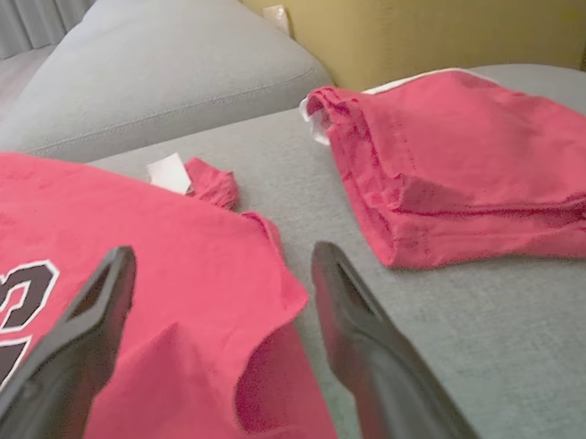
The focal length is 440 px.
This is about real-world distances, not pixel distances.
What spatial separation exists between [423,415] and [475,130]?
0.704ft

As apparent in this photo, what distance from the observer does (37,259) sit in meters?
0.232

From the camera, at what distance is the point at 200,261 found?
0.726 ft

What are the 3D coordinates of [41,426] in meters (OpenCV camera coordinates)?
(-0.036, 0.030, 0.058)

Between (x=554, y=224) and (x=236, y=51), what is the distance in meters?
0.596

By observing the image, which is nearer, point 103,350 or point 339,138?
point 103,350

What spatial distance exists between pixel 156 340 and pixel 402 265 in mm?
122

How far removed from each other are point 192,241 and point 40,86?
0.703 m

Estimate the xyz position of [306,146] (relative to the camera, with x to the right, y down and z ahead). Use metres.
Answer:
(0.010, -0.057, 0.350)

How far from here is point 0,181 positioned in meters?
0.288

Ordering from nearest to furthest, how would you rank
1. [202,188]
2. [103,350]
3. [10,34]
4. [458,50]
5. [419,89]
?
1. [103,350]
2. [202,188]
3. [419,89]
4. [458,50]
5. [10,34]

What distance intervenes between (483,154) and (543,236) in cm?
4.8

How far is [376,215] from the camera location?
0.244 m

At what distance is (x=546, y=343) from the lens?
19.2 cm

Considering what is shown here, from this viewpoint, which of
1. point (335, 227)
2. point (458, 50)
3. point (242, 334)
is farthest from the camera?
point (458, 50)

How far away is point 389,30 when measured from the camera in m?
0.576

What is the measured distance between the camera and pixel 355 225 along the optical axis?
0.848ft

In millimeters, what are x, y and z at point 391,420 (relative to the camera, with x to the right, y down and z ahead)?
(15, 31, 71)

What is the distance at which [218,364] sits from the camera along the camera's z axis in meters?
0.147

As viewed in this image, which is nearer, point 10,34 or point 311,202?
point 311,202

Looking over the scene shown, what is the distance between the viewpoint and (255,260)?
217 millimetres

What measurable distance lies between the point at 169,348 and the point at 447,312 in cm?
12.2
